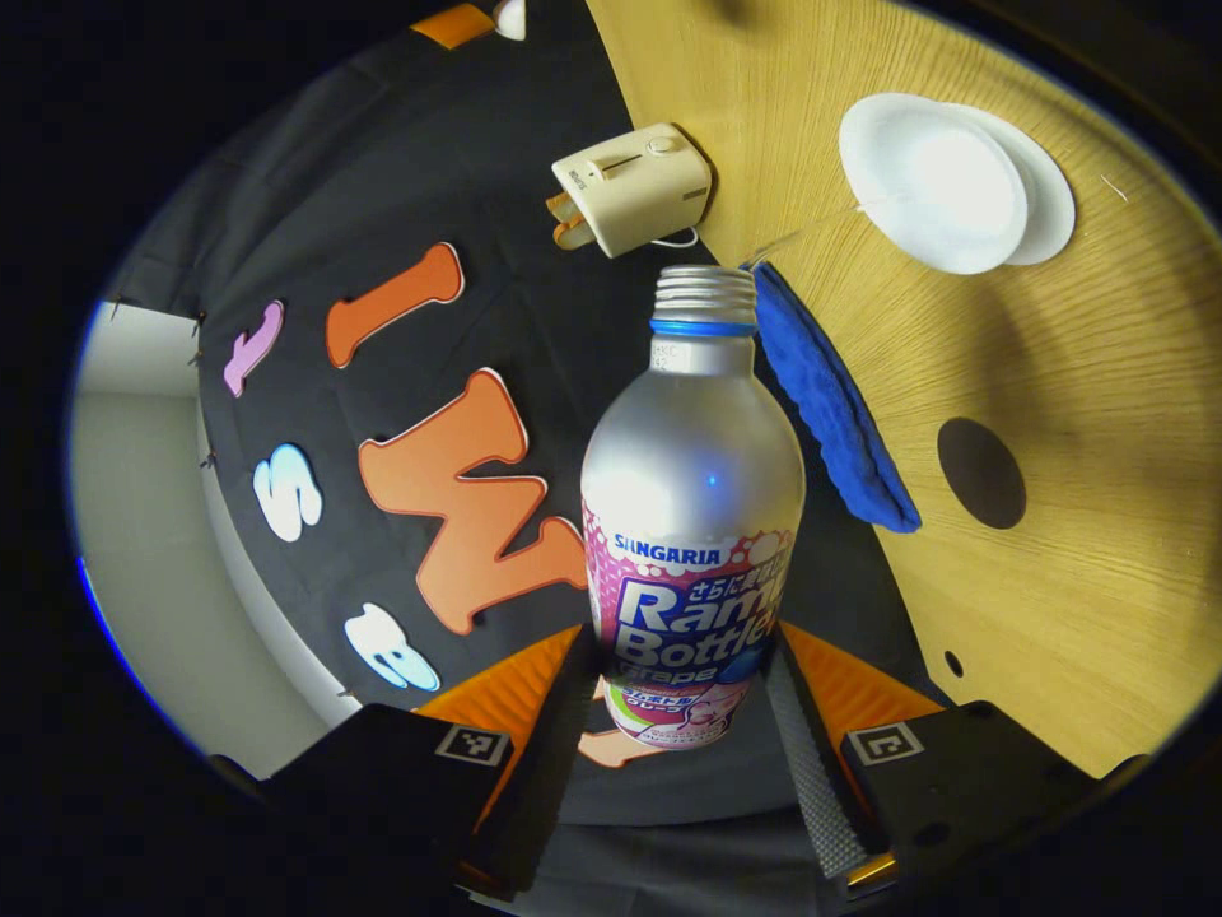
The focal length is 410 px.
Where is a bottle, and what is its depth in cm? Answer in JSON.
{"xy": [693, 460], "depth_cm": 8.4}
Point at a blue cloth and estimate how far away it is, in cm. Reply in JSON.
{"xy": [806, 361], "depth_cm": 35.3}
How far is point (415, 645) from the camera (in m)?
0.527
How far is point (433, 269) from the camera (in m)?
0.499
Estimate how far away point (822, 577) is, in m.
0.484
